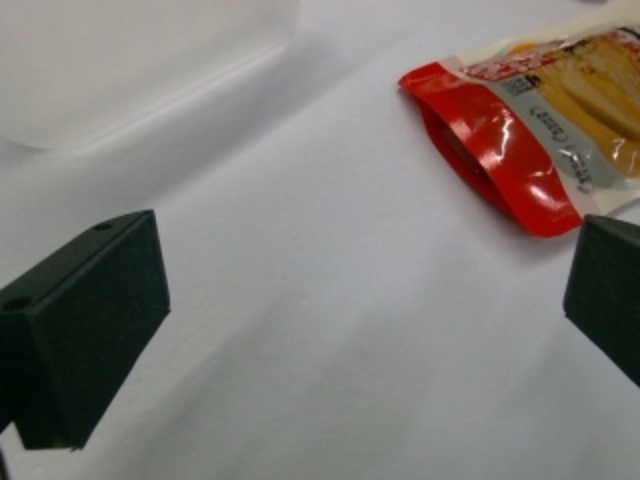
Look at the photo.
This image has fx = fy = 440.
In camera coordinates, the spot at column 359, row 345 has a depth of 5.0 inches.
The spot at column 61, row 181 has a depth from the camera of 6.2 inches.
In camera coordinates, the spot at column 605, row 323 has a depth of 3.2 inches.
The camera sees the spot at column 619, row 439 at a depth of 4.5 inches.
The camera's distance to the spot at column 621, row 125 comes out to 5.9 inches.
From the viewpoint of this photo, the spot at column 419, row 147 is 6.6 inches away.
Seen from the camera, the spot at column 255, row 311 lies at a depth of 5.3 inches.
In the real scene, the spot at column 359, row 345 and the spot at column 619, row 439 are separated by 2.9 inches, point to point.
